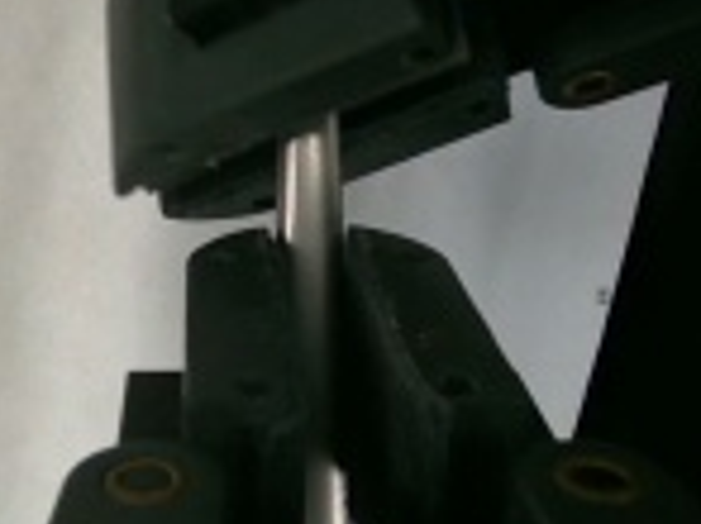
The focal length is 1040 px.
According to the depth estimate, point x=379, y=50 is 3.8 in from the camera.
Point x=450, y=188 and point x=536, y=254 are 0.8 in apart.
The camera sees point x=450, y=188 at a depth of 7.1 in.
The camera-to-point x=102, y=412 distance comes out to 6.6 in.
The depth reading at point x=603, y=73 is 4.2 in.
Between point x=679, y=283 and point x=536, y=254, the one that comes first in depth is point x=536, y=254.
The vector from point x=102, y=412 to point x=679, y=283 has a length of 5.7 in.
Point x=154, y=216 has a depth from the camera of 6.6 in.
